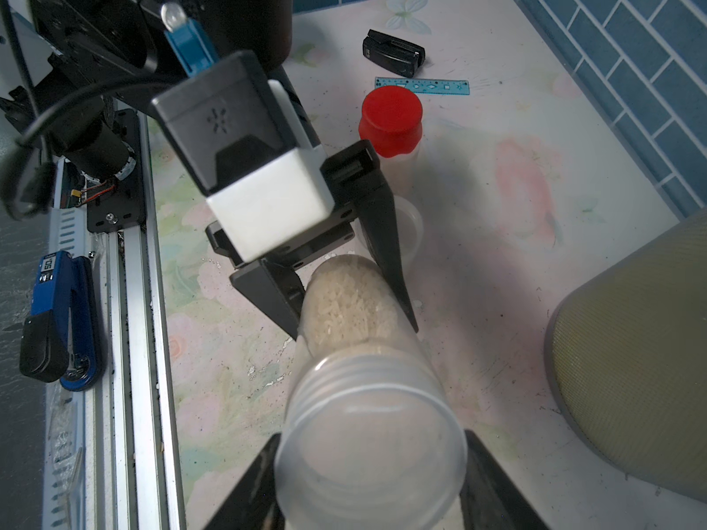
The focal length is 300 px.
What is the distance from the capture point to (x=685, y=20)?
1.263ft

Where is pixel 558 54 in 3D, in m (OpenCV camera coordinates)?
(0.386, -0.369, 0.557)

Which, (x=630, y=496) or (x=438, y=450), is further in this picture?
(x=630, y=496)

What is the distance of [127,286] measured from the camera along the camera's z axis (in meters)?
0.40

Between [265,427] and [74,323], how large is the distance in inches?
9.96

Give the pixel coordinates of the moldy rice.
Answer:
[349,301]

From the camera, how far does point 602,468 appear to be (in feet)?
1.02

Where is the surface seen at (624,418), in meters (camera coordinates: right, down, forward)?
(0.230, 0.122, 0.239)

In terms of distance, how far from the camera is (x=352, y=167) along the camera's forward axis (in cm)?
16.1

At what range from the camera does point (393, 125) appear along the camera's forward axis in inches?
12.56

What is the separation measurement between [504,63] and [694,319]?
53.0 cm

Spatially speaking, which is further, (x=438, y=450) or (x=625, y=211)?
(x=625, y=211)

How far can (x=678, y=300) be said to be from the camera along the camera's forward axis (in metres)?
0.19

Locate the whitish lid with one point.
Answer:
[373, 459]

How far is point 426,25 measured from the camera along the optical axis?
58.6 cm

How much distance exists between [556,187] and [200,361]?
548 mm

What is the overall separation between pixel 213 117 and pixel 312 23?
2.122 feet

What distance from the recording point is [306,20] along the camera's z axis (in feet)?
1.95

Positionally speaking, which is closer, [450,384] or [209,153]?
[209,153]

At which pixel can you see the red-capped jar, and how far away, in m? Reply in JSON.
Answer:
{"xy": [391, 119], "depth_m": 0.322}
